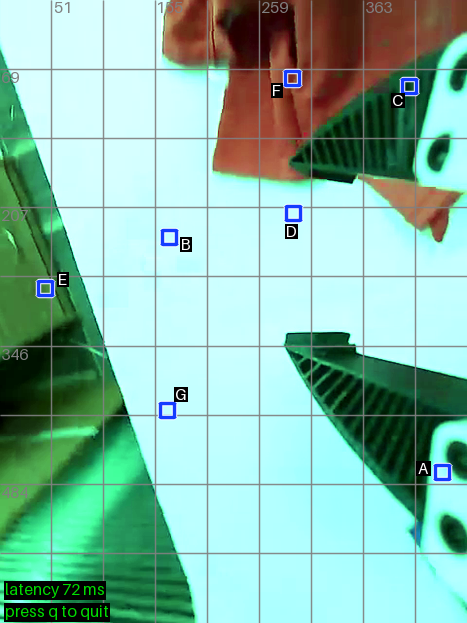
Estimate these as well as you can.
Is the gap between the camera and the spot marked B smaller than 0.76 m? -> yes
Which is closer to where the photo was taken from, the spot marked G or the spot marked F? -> the spot marked F
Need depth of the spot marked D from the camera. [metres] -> ~0.353 m
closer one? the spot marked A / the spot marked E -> the spot marked A
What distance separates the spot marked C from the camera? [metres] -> ~0.080 m
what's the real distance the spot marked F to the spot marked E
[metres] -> ~1.225 m
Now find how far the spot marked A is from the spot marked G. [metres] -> ~0.412 m
